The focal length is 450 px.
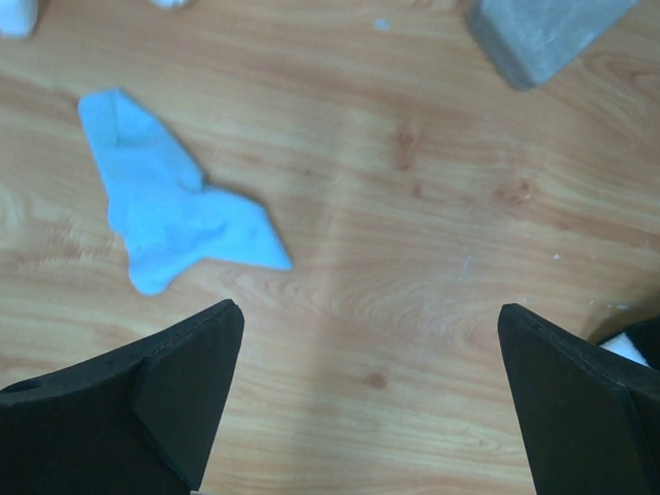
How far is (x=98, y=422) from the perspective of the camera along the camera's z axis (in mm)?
75

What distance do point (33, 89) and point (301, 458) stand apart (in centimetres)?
30.7

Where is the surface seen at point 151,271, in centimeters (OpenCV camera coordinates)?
(-11.8, 1.6, 30.7)

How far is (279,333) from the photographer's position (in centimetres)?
32.0

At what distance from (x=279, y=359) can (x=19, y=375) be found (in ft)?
0.581

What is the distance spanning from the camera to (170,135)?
29.2cm

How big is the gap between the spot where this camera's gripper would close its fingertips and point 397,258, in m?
0.169

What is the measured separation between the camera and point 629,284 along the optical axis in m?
0.319

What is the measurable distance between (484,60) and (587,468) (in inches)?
10.84

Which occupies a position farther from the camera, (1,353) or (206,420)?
(1,353)

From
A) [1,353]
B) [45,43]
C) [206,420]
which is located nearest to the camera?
[206,420]

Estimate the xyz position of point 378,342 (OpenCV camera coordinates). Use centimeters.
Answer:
(3.6, 7.0, 32.3)

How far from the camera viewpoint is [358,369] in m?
0.326

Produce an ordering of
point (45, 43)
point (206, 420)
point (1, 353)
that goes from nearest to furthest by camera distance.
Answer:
point (206, 420), point (45, 43), point (1, 353)

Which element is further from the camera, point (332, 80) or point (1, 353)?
point (1, 353)

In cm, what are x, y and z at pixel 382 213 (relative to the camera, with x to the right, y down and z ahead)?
(3.7, -2.3, 30.8)

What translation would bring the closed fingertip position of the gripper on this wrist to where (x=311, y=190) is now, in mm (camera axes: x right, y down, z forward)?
(-25, -59, 156)

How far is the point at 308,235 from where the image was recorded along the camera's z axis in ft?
1.016

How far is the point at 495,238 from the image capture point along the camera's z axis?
0.312 metres

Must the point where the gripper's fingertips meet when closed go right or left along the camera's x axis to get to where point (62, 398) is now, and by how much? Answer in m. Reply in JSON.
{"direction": "left", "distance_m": 0.053}

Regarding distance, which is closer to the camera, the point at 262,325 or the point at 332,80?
the point at 332,80

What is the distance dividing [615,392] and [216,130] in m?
0.275

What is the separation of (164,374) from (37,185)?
0.864 feet

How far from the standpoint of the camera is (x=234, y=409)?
1.080ft

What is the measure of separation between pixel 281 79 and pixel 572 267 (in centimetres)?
24.7

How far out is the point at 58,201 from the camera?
0.997ft

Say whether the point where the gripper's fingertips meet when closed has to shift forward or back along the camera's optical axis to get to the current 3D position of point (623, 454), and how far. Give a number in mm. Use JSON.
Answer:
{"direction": "back", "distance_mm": 78}
